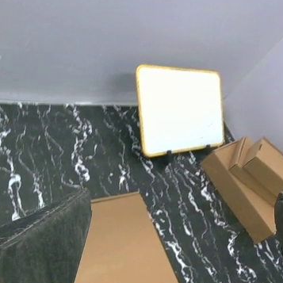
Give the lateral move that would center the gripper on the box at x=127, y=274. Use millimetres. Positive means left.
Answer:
+92
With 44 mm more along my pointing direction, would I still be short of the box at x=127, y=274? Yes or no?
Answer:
yes
